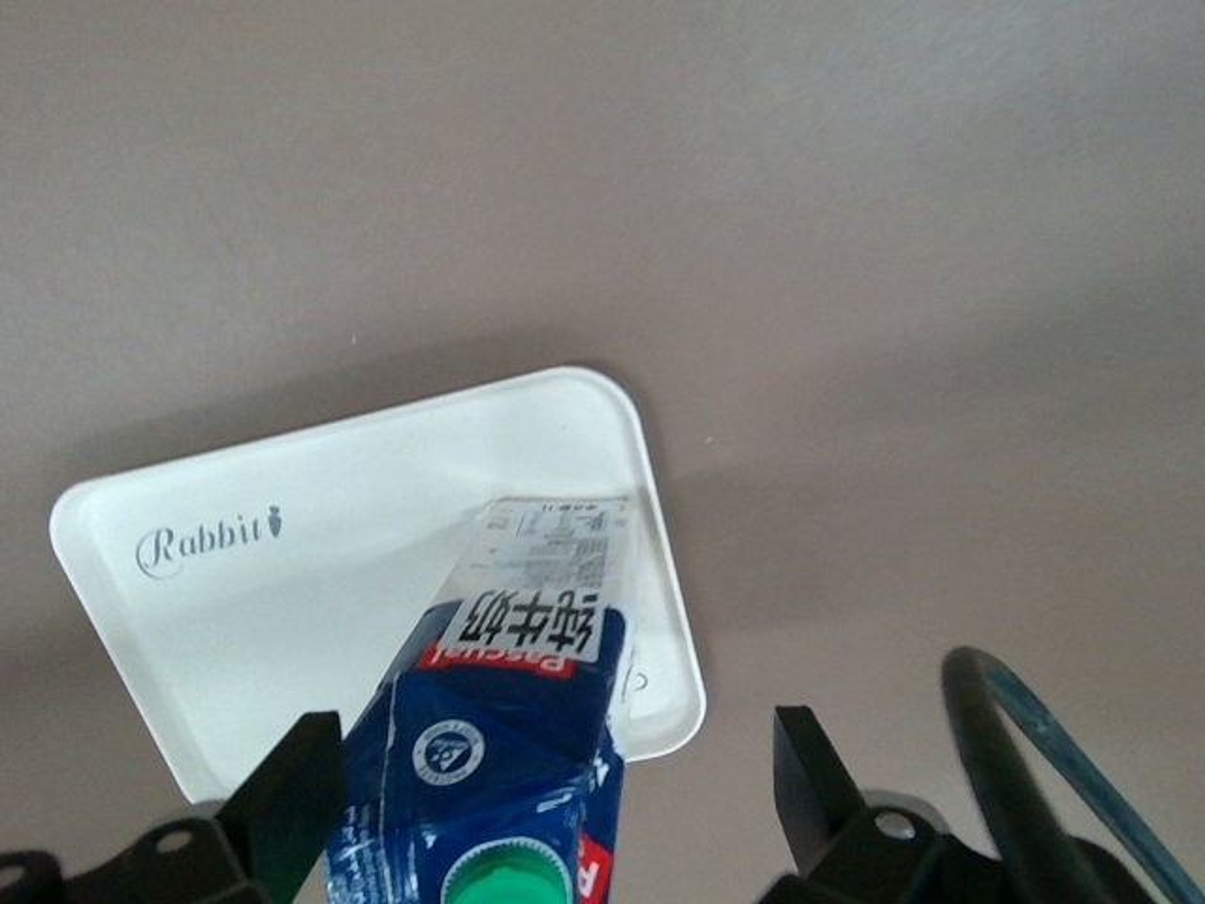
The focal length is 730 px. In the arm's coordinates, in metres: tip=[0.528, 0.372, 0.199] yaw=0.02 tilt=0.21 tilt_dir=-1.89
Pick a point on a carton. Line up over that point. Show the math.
Carton: pixel (501, 756)
Spot straight below the gripper: (559, 720)
Gap right in the image ≈ -0.010 m
Gap up in the image ≈ 0.003 m
Image right, in the arm's axes = (cos(yaw), sin(yaw)) = (cos(0.02), sin(0.02)) = (1.000, 0.020)
Image up, in the arm's axes = (-sin(yaw), cos(yaw)) = (-0.020, 1.000)
Move = gap right × image right + gap up × image up = -0.010 × (1.000, 0.020) + 0.003 × (-0.020, 1.000) = (-0.010, 0.003) m
New position = tip + move = (0.528, 0.372) + (-0.010, 0.003) = (0.518, 0.375) m
Distance to move = √((-0.010)² + 0.003²) = 0.010 m
Lined up before the move (within 0.02 m)? 0.010 < 0.02, so yes
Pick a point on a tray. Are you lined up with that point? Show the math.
Tray: pixel (283, 509)
Spot straight below the gripper: (559, 720)
Gap right in the image ≈ -0.162 m
Gap up in the image ≈ -0.029 m, ignoring height (the point only appears above the landing spot because of the viewpoint)
Image right, in the arm's axes = (cos(yaw), sin(yaw)) = (cos(0.02), sin(0.02)) = (1.000, 0.020)
Image up, in the arm's axes = (-sin(yaw), cos(yaw)) = (-0.020, 1.000)
Move = gap right × image right + gap up × image up = -0.162 × (1.000, 0.020) + (-0.029) × (-0.020, 1.000) = (-0.161, -0.032) m
New position = tip + move = (0.528, 0.372) + (-0.161, -0.032) = (0.367, 0.340) m
Distance to move = √((-0.161)² + (-0.032)²) = 0.164 m
Lined up (within 0.02 m)? 0.164 ≥ 0.02, so no
